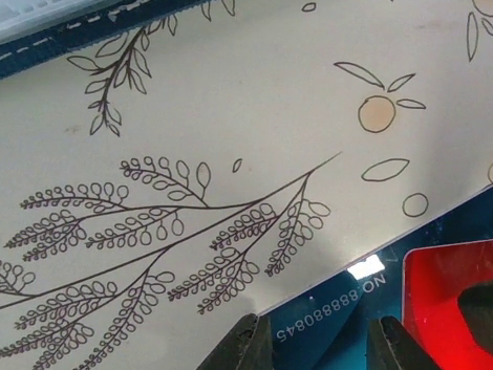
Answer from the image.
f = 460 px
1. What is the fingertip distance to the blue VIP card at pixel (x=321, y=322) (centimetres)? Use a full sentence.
The gap between the jaw tips and the blue VIP card at pixel (x=321, y=322) is about 0.6 cm.
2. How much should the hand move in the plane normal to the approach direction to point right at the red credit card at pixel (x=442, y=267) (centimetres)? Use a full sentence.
In its own frame, the gripper should go toward the red credit card at pixel (x=442, y=267) by 2.8 cm right and 0.7 cm up.
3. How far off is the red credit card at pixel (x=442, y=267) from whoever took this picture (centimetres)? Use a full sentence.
The distance from the camera to the red credit card at pixel (x=442, y=267) is 10.7 cm.
